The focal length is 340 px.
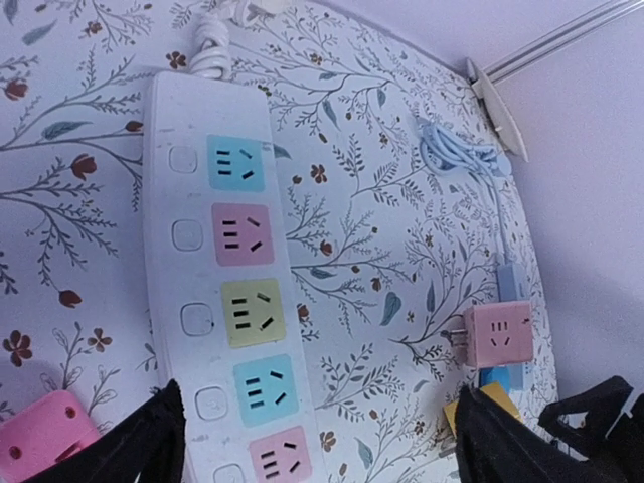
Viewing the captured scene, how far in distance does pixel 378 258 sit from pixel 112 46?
10.50 inches

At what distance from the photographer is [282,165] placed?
249mm

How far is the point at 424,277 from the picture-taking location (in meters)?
0.318

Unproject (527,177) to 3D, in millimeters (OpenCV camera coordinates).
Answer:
(431, -123, 613)

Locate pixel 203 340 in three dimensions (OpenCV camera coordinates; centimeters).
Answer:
(-5.5, 5.0, 15.3)

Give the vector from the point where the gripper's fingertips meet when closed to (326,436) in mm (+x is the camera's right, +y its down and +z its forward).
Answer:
(5, 86, 116)

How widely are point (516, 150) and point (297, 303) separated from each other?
527 millimetres

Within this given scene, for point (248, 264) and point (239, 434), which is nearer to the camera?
point (239, 434)

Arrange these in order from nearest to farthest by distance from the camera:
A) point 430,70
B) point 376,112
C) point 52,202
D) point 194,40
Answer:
point 52,202, point 194,40, point 376,112, point 430,70

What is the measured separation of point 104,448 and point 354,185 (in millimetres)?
264

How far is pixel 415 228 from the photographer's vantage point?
0.329 m

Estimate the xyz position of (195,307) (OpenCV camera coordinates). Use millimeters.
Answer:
(-59, 34, 155)

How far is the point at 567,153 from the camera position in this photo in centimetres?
53.9

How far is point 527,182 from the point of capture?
2.012 ft

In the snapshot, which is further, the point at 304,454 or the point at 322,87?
the point at 322,87

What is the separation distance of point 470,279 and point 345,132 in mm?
222

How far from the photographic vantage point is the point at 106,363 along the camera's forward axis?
0.145m

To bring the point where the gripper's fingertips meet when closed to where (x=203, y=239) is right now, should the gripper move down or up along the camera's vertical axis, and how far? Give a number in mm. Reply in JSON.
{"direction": "up", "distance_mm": 50}

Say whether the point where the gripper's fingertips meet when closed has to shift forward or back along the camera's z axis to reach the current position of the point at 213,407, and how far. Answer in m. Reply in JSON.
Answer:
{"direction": "forward", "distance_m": 0.052}

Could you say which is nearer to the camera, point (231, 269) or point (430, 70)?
point (231, 269)

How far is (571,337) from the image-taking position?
547 millimetres

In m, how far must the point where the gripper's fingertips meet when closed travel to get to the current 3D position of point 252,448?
0.086

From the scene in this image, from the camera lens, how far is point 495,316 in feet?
0.931

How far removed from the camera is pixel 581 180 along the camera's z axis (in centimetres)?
52.3

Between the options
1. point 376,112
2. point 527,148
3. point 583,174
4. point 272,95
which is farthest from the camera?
point 527,148

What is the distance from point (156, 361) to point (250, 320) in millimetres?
58

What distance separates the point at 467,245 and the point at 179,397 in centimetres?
37.3
